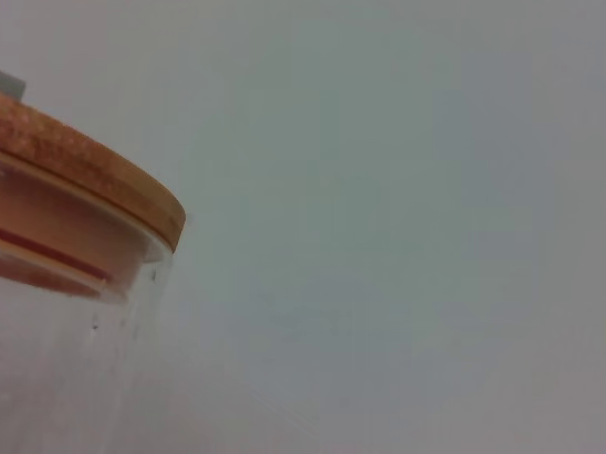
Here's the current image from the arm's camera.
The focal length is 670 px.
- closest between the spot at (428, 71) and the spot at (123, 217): the spot at (123, 217)
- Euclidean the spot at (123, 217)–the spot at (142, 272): 4 centimetres
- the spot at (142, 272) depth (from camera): 23 centimetres
